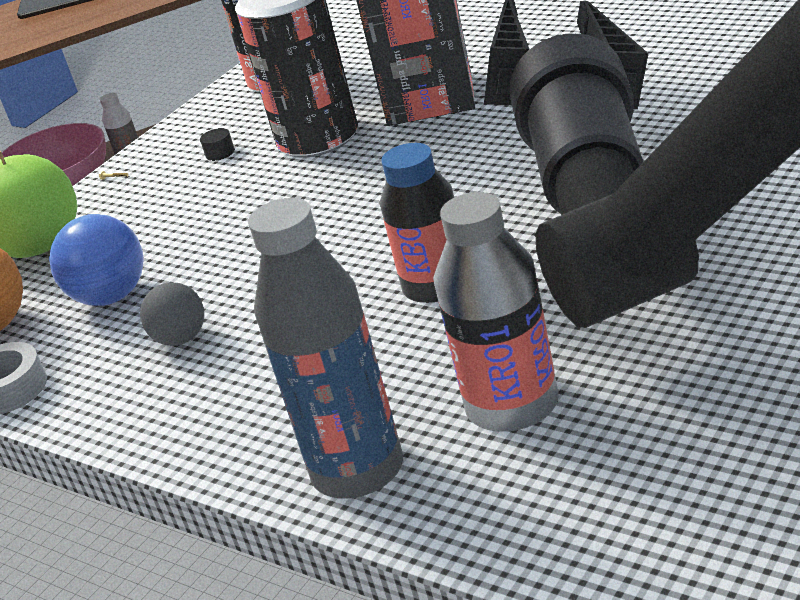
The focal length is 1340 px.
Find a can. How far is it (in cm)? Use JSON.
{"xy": [299, 74], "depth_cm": 97.7}
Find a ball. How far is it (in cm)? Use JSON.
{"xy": [172, 314], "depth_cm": 81.9}
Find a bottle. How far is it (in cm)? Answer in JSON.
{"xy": [322, 355], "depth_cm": 64.0}
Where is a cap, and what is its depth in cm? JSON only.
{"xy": [217, 144], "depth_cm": 104.1}
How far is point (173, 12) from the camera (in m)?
3.68
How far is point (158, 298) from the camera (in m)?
0.82
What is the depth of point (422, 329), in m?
0.80
